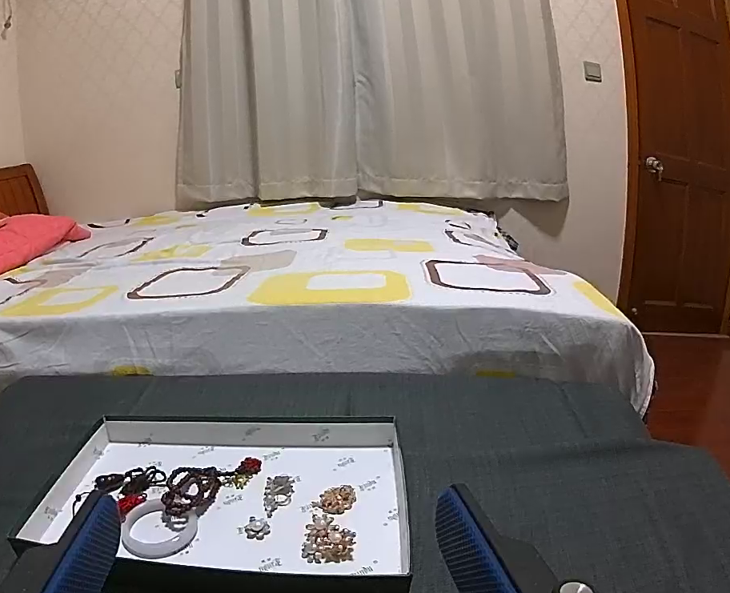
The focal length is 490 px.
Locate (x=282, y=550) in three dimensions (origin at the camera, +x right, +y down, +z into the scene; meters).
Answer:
(-0.061, 0.200, 0.347)

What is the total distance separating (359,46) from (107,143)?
1.234 m

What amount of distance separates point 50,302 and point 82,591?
964 millimetres

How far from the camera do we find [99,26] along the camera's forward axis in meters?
1.852

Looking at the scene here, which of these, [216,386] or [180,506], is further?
[216,386]

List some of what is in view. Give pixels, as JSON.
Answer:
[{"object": "white bangle", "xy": [162, 530]}, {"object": "wooden door", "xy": [672, 137]}]

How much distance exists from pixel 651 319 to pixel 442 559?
233.7cm

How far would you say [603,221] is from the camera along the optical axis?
82.27 inches

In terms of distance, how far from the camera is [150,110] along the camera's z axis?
78.52 inches

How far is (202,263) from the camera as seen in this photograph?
42.01 inches

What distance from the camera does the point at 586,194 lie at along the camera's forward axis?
6.732 ft

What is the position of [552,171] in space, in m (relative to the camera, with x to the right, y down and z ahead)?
(0.821, -0.553, 1.979)

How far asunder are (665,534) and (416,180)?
1.772 metres

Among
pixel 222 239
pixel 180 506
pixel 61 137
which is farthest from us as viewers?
pixel 61 137

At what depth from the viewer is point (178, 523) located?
1.207 ft

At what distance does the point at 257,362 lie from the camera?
715 millimetres

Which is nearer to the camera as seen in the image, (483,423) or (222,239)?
(483,423)

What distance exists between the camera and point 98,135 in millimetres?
2013
